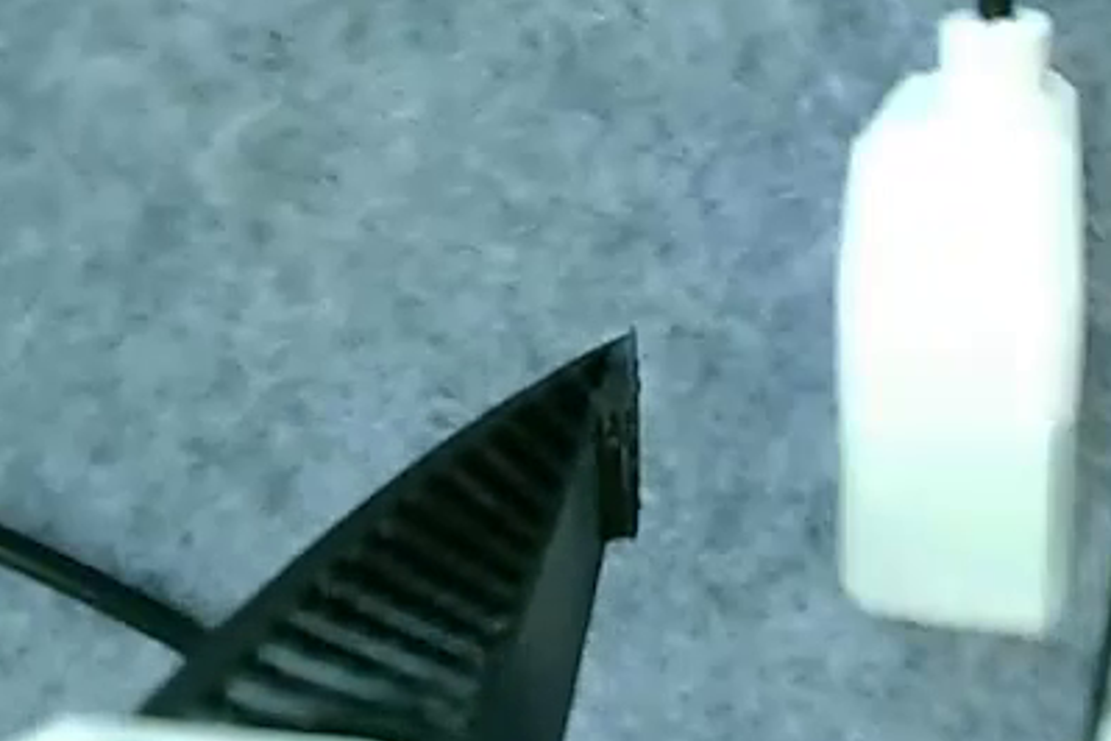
The physical length of the outlet socket near <956, 349> comes to roughly 0.061 m.
From the image, the width of the outlet socket near <956, 349> is estimated at 0.023 m.
From the viewpoint of this photo, the outlet socket near <956, 349> is 0.118 m away.
